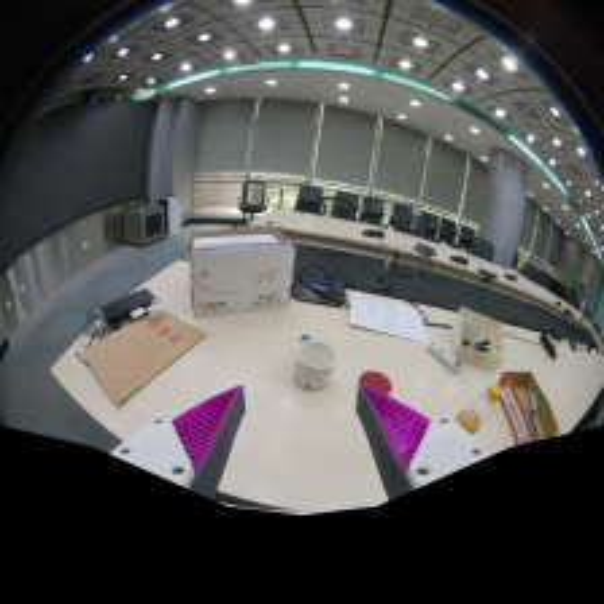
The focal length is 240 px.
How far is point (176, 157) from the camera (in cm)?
343.1
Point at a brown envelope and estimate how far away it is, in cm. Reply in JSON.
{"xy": [146, 351], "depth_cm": 52.0}
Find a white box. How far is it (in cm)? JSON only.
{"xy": [241, 270], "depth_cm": 66.4}
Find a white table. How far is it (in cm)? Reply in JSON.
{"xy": [284, 432], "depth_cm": 41.3}
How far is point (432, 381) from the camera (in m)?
0.568
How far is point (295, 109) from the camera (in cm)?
379.8
